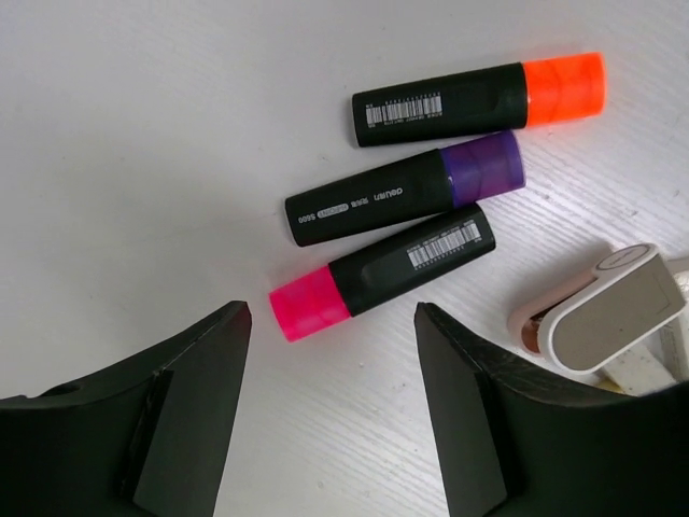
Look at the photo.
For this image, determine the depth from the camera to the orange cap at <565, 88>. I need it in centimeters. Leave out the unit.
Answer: 17.1
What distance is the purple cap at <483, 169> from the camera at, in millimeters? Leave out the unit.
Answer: 177
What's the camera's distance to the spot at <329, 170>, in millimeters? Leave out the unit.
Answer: 198
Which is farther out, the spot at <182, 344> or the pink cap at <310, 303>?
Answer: pink cap at <310, 303>
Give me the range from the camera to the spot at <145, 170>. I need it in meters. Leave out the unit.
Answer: 0.205
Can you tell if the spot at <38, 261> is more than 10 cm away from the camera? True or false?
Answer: true
